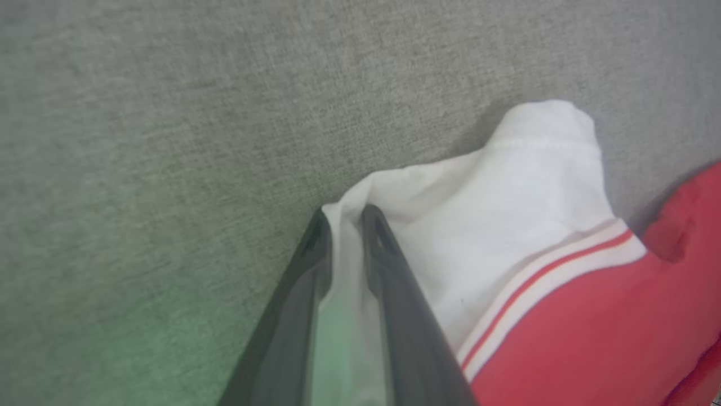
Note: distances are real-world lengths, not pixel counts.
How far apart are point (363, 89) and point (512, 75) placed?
5.2 cm

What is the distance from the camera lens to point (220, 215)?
0.234 feet

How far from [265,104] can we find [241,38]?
1.6 centimetres

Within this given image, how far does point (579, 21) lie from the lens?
93mm

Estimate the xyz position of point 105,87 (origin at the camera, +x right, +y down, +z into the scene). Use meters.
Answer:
(-0.058, -0.024, 0.061)

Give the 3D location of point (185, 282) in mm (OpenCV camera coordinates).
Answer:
(-46, 24, 72)

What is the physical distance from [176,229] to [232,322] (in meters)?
0.030

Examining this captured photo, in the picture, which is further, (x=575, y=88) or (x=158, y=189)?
(x=575, y=88)

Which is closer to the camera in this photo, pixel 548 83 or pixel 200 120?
pixel 200 120

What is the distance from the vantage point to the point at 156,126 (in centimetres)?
6.5

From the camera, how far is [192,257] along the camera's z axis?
71 millimetres

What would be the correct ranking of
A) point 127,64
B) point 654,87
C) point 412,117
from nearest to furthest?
point 127,64
point 412,117
point 654,87

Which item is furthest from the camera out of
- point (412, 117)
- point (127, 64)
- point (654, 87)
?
point (654, 87)

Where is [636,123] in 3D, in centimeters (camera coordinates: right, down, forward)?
(11.7, -2.9, 11.1)

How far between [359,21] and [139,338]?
102 millimetres

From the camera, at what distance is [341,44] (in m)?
0.073

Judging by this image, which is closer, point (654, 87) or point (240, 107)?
point (240, 107)

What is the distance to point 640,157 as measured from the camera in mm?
116

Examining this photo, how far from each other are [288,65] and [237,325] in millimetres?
72

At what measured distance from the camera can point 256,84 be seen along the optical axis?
0.069 metres

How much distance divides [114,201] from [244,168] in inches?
1.24

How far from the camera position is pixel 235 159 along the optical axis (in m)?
0.070

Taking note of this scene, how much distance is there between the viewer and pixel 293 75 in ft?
0.233
